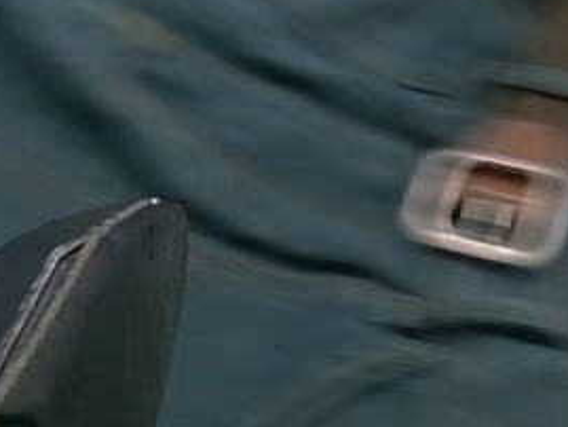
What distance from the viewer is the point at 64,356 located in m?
0.07

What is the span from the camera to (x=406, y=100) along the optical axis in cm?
32.8

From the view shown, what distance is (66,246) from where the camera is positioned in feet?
0.26

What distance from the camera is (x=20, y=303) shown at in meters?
0.07

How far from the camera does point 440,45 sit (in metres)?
0.36

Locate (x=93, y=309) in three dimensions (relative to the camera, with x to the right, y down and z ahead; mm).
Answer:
(-16, 8, 74)

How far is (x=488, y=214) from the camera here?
291 mm

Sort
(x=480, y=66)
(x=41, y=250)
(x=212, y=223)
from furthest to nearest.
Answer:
(x=480, y=66) > (x=212, y=223) > (x=41, y=250)

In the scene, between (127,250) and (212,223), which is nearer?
(127,250)

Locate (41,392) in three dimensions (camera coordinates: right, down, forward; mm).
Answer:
(-18, 13, 64)

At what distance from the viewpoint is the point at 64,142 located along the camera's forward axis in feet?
0.88

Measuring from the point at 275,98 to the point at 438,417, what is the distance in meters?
0.14

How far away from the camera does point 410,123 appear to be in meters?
0.32

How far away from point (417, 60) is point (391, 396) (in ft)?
0.56

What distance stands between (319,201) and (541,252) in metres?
0.08

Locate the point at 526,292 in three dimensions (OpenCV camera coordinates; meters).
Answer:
(0.081, 0.026, 0.271)

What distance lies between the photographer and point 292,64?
0.33 metres

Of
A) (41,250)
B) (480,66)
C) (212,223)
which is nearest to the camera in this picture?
(41,250)

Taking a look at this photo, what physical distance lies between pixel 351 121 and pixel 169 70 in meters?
0.07

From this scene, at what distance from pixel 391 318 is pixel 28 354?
0.19 meters

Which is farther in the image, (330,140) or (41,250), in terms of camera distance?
(330,140)

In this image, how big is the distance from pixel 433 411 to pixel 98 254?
16.4cm
